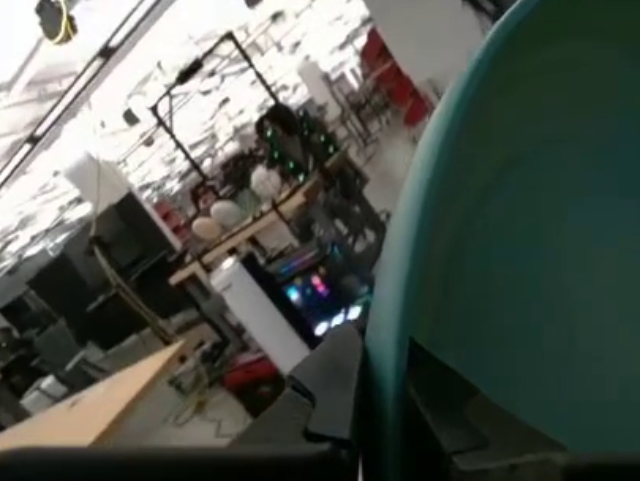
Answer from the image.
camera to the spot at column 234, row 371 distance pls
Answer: 97.0 inches
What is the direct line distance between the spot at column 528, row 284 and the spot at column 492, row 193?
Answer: 1.1 inches
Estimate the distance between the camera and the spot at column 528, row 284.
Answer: 5.5 inches
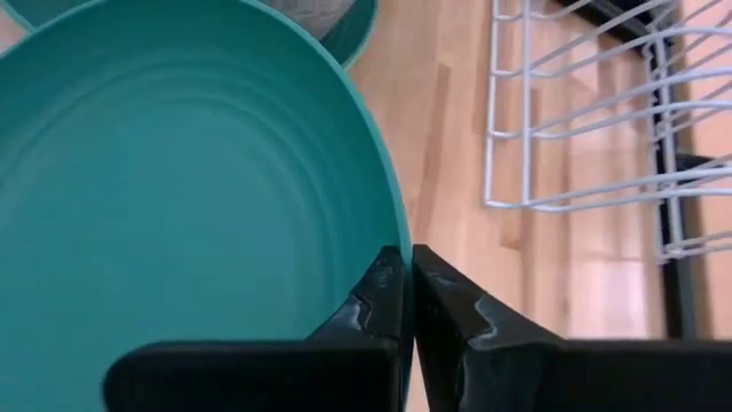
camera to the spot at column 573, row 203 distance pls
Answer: 15.4 inches
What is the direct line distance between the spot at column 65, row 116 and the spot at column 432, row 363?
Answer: 6.7 inches
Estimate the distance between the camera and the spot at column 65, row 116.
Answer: 5.9 inches
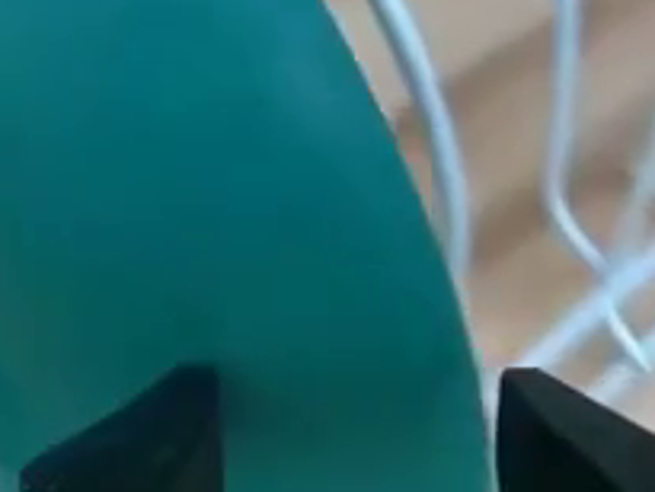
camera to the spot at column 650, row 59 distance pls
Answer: 15.2 inches
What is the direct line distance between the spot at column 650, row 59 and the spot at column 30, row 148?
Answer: 13.0 inches
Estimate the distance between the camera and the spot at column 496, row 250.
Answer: 13.6 inches
